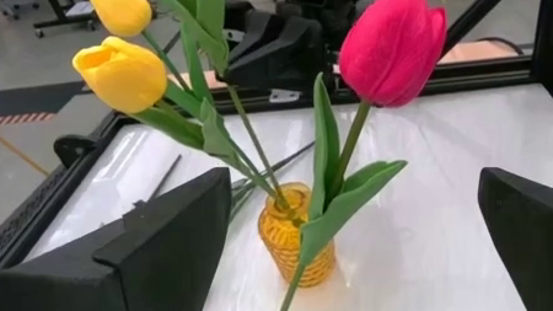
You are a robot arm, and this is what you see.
Prompt: Teleop here, how wide is the yellow tulip at column 122, row 69 so I can set the jaws?
Response: 3.8 centimetres or so.

Prompt: I'm trying to tell which is farther from the camera, the pink tulip at column 392, row 47 or the yellow tulip at column 122, row 69.
Response: That would be the yellow tulip.

